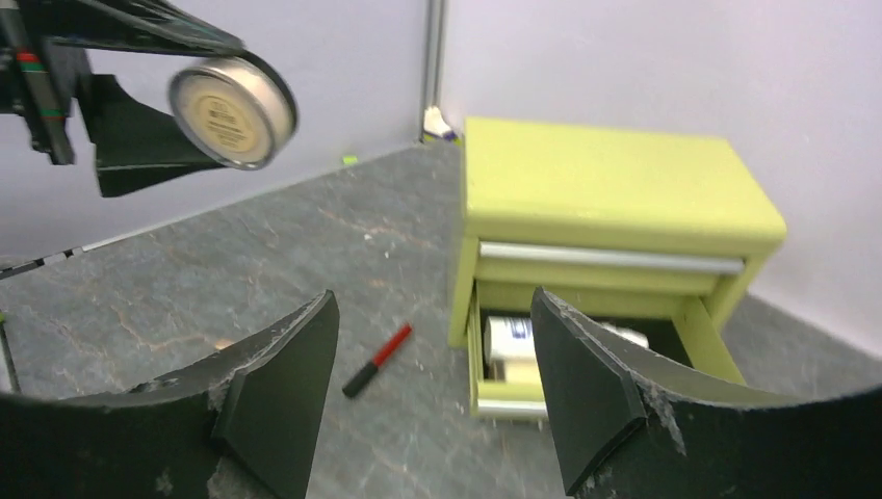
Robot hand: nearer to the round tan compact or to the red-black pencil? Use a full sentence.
The jaws are nearer to one of the round tan compact and the red-black pencil, namely the round tan compact.

